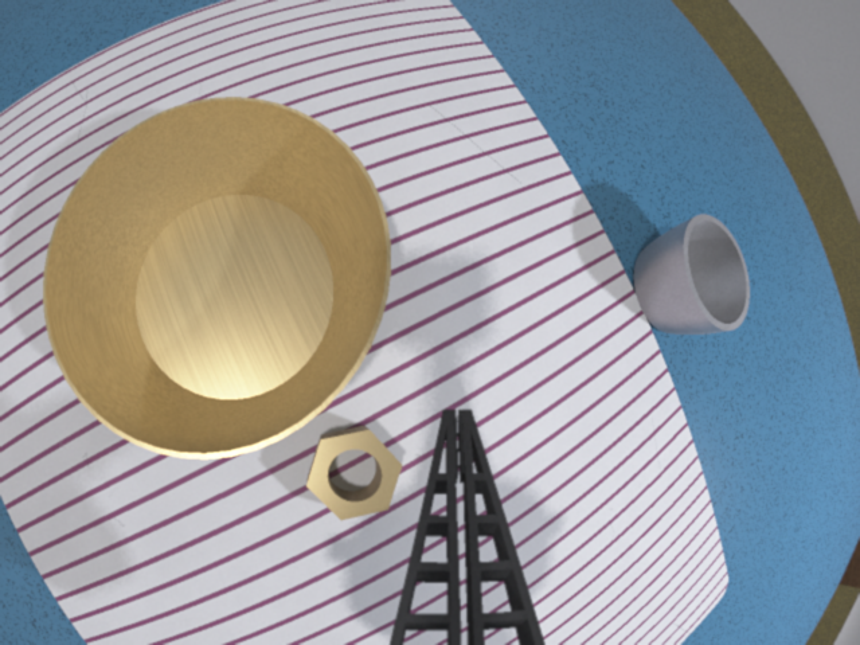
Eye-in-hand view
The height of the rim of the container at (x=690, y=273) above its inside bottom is 40mm.
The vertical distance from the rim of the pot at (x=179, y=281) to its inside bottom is 49mm.
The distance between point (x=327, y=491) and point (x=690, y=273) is 188mm.
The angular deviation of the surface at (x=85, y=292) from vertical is 16°.
